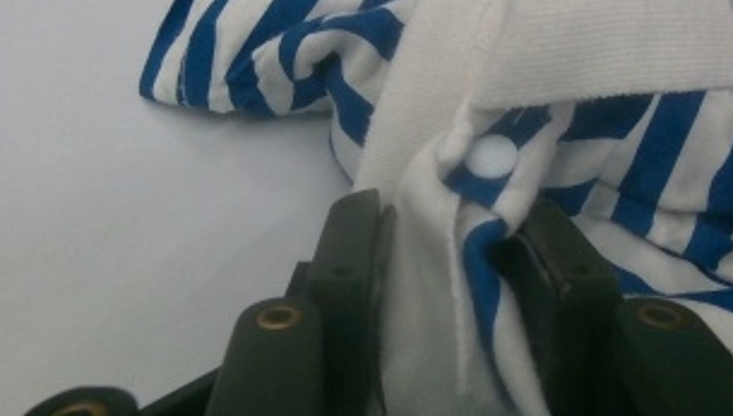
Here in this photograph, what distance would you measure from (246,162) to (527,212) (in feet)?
0.250

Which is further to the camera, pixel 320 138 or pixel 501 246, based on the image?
pixel 320 138

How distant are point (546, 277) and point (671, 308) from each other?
0.016m

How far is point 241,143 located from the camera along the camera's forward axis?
13.8 centimetres

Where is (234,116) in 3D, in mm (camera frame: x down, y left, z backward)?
(-25, 35, -142)

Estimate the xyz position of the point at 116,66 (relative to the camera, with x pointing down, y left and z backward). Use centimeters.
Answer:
(-4.1, 7.2, -15.3)

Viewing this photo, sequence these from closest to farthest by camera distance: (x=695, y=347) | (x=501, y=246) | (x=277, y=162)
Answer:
(x=695, y=347) < (x=501, y=246) < (x=277, y=162)

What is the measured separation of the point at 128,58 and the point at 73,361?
0.086 metres

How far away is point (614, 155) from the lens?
10.1 cm

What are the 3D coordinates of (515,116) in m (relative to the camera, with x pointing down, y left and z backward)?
(-0.015, -0.024, -0.084)

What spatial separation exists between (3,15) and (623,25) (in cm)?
18.0

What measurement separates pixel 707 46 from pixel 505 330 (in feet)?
0.165

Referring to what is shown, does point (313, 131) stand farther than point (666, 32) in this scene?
Yes

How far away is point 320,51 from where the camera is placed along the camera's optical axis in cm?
10.5

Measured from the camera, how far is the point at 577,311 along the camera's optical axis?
0.227 ft

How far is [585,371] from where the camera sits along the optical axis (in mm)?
71

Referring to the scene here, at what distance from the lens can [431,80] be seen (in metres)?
0.089

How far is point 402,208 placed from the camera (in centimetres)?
9.1

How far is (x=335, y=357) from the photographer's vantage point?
2.91 inches

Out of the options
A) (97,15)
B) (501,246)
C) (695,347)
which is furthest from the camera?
(97,15)

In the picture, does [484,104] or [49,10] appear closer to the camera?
[484,104]

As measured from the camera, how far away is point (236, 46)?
12.1cm
